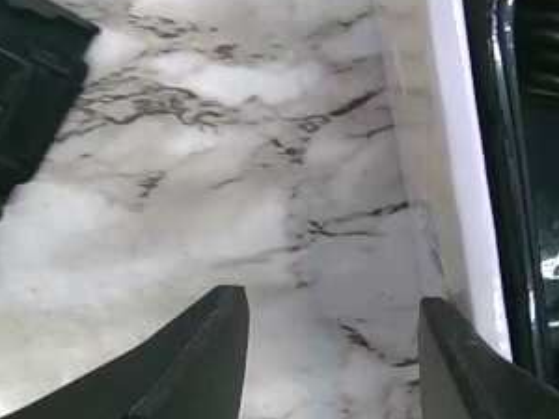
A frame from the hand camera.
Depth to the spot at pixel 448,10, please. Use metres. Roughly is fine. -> 0.11 metres
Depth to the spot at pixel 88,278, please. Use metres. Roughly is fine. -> 0.18 metres
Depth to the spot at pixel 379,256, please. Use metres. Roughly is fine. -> 0.18 metres
